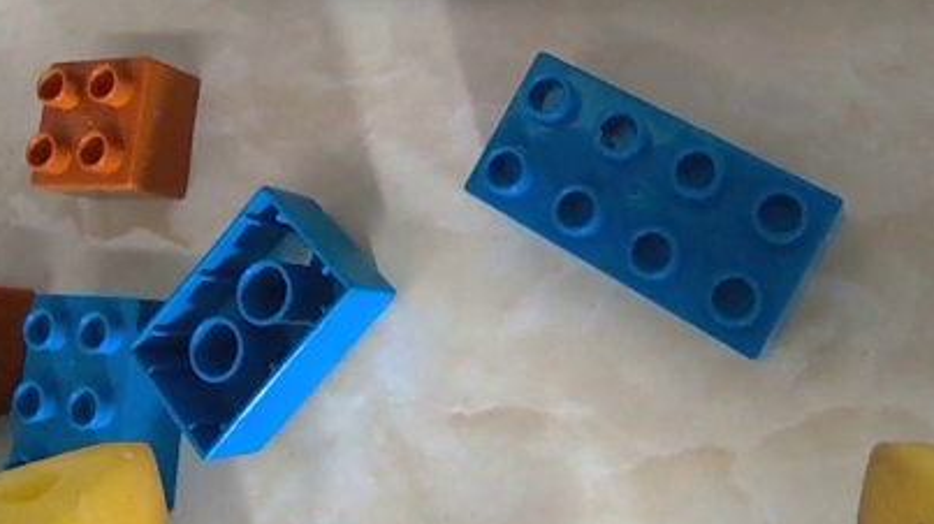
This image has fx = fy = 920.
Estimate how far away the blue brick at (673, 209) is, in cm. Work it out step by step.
Actual size ~ 6.3 cm
Edges: (505, 116), (803, 282)
Apparent size = sqrt((803 - 505)**2 + (282 - 116)**2) = 341 px
Depth = focal length * actual size / apparent size = 920 * 6.3 / 341 = 17.0 cm
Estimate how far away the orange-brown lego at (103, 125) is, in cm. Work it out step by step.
Actual size ~ 3.7 cm
Edges: (39, 122), (192, 130)
Apparent size = sqrt((192 - 39)**2 + (130 - 122)**2) = 153 px
Depth = focal length * actual size / apparent size = 920 * 3.7 / 153 = 22.2 cm
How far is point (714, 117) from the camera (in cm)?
18.4
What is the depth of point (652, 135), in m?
0.167
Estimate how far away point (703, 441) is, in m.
0.172
